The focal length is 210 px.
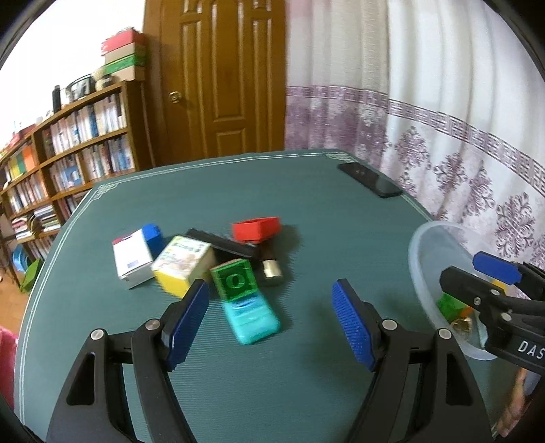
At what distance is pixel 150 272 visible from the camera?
0.218 meters

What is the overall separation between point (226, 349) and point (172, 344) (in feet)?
0.398

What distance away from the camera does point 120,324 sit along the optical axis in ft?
0.552

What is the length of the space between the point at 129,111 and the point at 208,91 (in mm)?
475

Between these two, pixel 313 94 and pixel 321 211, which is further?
pixel 313 94

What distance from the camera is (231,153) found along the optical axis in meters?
1.260

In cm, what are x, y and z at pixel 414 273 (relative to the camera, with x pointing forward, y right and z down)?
(18.7, 16.0, 5.0)

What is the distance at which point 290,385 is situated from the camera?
0.138 meters

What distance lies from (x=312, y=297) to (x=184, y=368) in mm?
147

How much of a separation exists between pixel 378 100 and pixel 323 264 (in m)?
0.521

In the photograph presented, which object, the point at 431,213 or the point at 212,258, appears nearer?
the point at 212,258

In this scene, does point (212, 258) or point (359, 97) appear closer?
point (212, 258)

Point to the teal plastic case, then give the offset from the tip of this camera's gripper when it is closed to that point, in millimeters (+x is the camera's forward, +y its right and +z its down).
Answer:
[252,319], offset (46, -15, 47)

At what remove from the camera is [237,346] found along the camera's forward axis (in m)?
0.167

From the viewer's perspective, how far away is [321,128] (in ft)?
2.169

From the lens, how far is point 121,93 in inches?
28.88

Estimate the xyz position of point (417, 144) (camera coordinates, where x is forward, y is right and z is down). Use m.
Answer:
(0.502, 0.467, -0.261)

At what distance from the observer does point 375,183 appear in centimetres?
41.2
